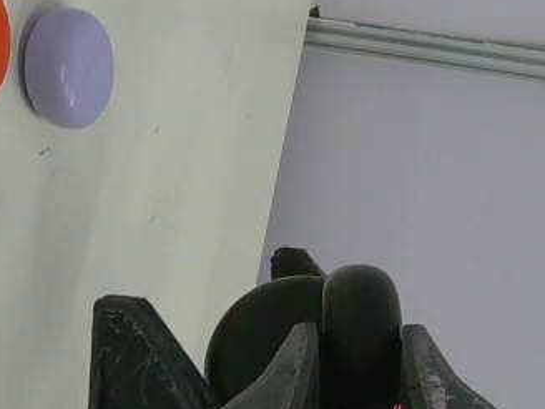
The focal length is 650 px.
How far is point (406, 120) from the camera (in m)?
0.877
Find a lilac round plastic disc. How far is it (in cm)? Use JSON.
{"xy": [70, 49], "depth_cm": 25.6}
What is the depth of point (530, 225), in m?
0.844
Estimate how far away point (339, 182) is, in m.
0.863
